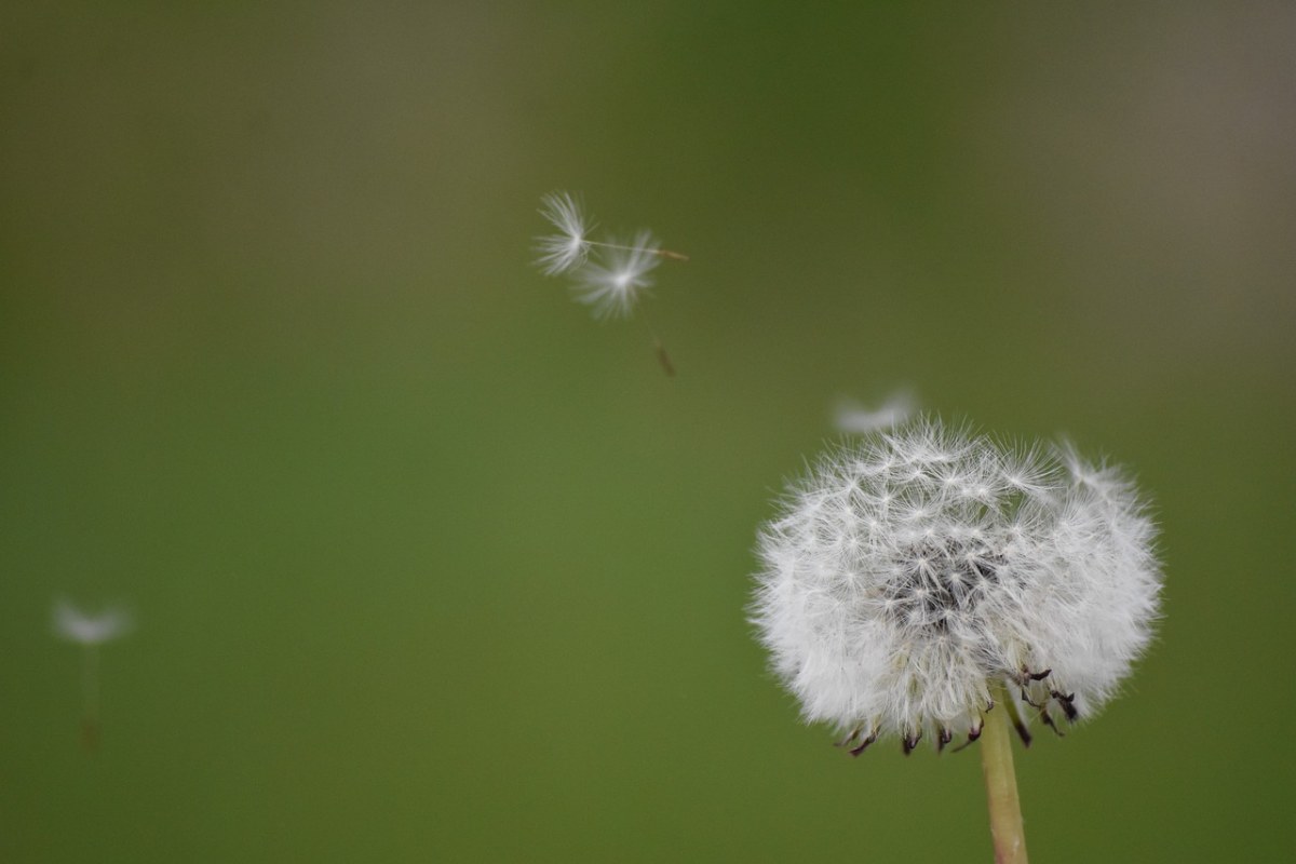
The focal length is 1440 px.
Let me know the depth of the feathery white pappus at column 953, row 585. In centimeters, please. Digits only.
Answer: 13.6
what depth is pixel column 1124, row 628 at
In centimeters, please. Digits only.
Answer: 13.8
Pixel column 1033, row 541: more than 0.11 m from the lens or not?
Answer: yes
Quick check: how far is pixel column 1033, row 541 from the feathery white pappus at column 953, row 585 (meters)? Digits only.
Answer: 0.009
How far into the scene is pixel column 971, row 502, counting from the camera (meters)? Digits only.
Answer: 0.142
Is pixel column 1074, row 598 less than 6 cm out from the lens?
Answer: no
